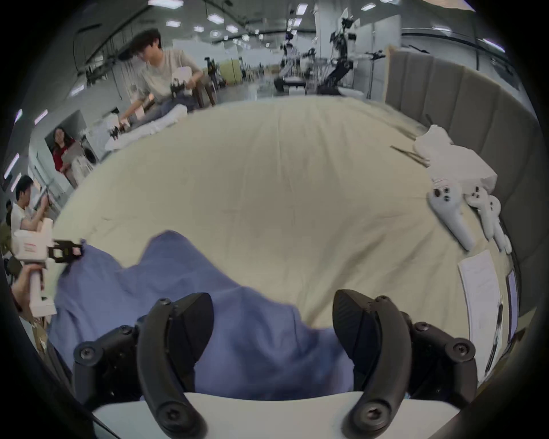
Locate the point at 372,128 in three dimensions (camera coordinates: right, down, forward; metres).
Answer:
(0.280, -0.261, 0.362)

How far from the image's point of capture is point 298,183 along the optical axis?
24.0 cm

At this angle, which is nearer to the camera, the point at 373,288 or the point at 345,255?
the point at 373,288

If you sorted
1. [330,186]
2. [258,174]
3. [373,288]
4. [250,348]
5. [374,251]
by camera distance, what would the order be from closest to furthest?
[250,348]
[373,288]
[374,251]
[330,186]
[258,174]

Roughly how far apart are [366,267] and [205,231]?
0.655 ft

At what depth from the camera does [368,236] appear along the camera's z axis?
0.17 metres

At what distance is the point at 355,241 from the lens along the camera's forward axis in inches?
6.79

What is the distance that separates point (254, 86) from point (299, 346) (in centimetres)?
574.2

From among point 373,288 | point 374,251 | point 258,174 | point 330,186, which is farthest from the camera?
point 258,174

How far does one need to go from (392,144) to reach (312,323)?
419 millimetres

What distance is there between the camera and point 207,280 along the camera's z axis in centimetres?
15.7

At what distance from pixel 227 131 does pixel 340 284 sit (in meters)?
0.46

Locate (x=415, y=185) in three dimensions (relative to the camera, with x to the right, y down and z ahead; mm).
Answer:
(255, -62, 218)

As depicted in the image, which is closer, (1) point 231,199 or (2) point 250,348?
(2) point 250,348

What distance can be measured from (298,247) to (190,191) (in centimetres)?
20.6

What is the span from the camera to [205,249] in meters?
0.18

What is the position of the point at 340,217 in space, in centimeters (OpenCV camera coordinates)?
(8.4, -0.3, 19.5)

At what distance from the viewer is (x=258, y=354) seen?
0.11 m

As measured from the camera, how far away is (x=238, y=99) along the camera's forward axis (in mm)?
3022

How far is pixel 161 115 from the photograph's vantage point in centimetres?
76.8

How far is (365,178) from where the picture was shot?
0.776 feet

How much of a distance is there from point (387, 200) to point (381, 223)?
5.0 cm

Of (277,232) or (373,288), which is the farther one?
(277,232)
